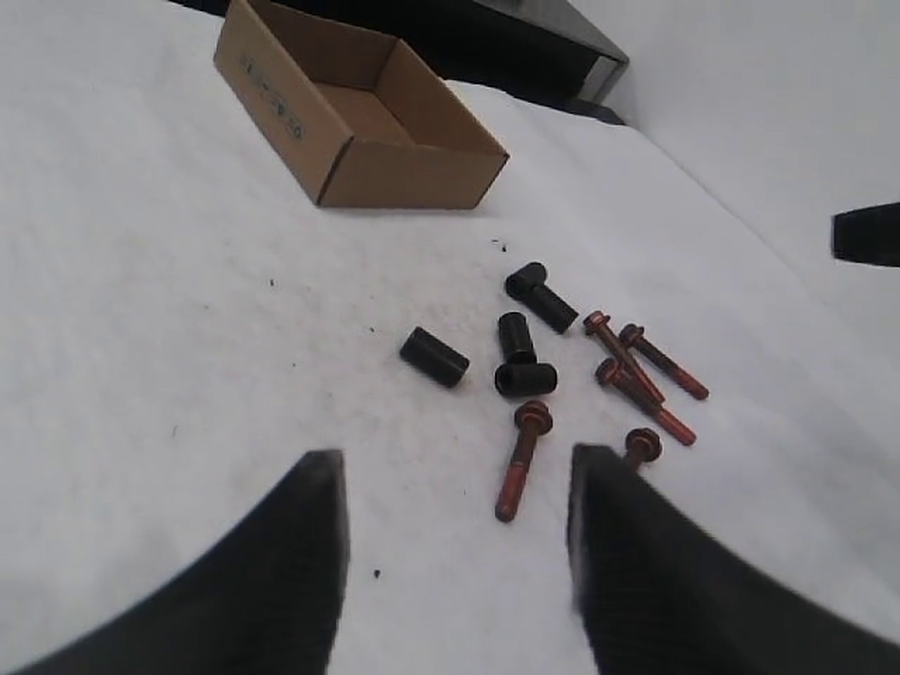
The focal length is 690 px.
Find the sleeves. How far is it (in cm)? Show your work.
Location: (433, 356)
Edge pixels: (407, 340), (462, 377)
Apparent size = sqrt((462 - 407)^2 + (377 - 340)^2) = 66 px
Real size: about 3.3 cm
Distance = focal length * real size / apparent size = 690 * 3.3 / 66 = 34.5 cm
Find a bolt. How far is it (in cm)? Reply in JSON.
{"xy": [521, 456], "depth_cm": 33.0}
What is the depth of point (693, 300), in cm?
61.5
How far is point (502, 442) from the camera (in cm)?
34.4
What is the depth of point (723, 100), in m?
0.83
